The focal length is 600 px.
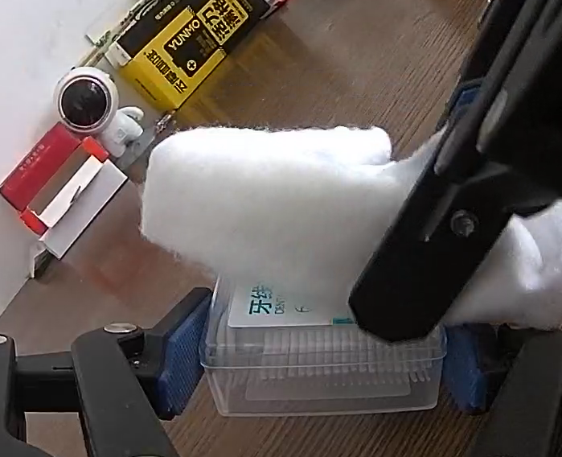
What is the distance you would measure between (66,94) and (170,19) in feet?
0.505

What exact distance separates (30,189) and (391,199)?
0.551m

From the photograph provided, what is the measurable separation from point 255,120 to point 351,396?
13.31 inches

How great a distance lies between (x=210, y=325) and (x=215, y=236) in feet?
0.067

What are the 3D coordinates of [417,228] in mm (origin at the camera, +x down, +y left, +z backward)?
(0, -24, -105)

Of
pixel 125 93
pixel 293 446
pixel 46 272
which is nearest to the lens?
pixel 293 446

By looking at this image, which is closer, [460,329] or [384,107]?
[460,329]

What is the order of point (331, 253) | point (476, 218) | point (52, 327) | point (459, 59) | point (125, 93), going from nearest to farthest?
point (476, 218), point (331, 253), point (459, 59), point (52, 327), point (125, 93)

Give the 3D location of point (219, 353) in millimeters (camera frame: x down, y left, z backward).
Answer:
(28, 14, -133)

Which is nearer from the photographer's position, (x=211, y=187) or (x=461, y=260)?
(x=461, y=260)

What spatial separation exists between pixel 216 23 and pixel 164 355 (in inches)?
26.04

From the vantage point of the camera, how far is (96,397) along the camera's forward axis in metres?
0.088

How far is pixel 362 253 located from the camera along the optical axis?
0.123m

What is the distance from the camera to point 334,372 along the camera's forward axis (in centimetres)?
12.9

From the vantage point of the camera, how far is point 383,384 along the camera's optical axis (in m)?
0.130

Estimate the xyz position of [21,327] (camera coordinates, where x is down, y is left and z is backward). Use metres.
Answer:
(0.100, 0.250, -0.540)

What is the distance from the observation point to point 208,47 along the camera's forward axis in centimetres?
71.0

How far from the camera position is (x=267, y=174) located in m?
0.129

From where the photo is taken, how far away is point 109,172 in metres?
0.617

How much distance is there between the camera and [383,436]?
16.1 centimetres

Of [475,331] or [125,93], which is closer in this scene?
[475,331]

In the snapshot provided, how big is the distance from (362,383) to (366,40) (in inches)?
12.23

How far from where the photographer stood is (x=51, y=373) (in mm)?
106
